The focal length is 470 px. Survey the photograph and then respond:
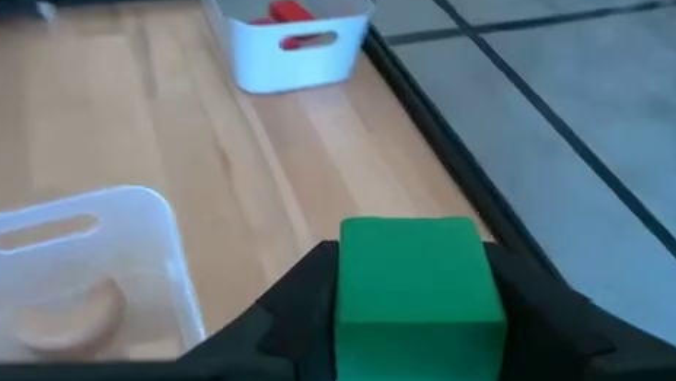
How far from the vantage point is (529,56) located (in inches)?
79.59

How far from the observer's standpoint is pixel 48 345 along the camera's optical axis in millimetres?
279

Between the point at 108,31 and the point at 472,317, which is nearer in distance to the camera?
the point at 472,317

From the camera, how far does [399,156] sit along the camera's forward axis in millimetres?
450

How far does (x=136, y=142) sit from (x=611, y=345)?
1.376ft

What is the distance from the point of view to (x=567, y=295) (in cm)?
7.8

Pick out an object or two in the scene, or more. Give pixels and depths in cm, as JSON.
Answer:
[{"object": "green cube", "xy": [420, 317], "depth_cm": 8.1}]

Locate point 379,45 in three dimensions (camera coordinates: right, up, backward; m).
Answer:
(0.047, 0.163, -0.533)

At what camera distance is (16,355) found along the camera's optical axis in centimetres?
29.4

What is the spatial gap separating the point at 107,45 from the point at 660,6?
300.3 centimetres

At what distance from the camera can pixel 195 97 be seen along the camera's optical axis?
46.4cm

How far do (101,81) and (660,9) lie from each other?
2.991 metres

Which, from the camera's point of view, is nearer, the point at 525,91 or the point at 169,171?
the point at 169,171

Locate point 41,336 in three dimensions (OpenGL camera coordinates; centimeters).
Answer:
(-17.0, -8.4, -27.9)

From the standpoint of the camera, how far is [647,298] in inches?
52.12

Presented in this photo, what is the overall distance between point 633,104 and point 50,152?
6.982 ft

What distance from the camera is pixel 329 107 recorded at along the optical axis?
18.89 inches

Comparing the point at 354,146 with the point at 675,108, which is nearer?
the point at 354,146
